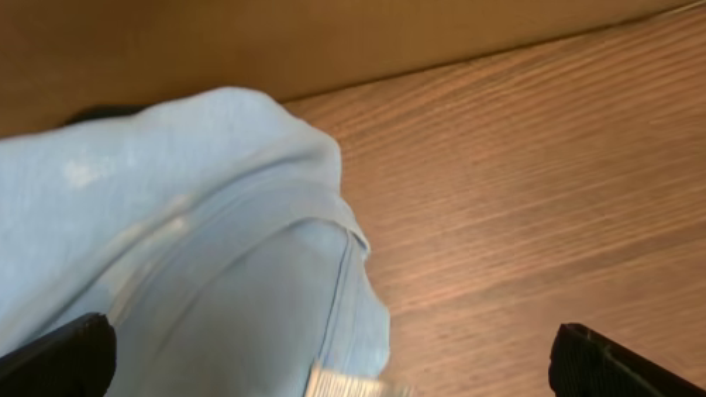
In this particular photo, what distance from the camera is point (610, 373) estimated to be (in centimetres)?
7.9

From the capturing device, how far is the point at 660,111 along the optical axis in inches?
13.81

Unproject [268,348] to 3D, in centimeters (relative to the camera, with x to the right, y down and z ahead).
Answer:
(-2.5, 4.5, 13.7)

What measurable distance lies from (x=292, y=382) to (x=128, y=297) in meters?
0.055

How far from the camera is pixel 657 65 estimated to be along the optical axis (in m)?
0.361

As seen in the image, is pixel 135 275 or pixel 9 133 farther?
pixel 9 133

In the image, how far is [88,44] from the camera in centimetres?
21.5

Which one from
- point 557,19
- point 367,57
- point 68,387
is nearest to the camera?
point 68,387

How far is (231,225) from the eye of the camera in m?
0.147

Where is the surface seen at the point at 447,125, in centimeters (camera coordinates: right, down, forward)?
(6.9, -5.4, 33.9)

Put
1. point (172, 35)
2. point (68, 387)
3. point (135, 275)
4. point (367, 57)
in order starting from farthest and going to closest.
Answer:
point (367, 57) → point (172, 35) → point (135, 275) → point (68, 387)

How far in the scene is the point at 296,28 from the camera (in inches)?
9.99

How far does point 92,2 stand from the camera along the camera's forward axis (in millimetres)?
191

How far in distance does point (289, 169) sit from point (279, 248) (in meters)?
0.036

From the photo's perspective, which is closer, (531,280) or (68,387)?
(68,387)

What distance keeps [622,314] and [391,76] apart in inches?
8.95

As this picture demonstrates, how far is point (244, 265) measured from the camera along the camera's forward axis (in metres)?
0.144

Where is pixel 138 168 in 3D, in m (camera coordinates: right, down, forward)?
(-0.072, -0.010, 0.150)

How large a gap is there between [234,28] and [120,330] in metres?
0.166

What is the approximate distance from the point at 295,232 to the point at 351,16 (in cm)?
15.4

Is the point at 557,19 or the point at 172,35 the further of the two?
the point at 557,19

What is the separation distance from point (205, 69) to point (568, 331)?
24.0 centimetres

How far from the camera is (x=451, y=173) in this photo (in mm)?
329
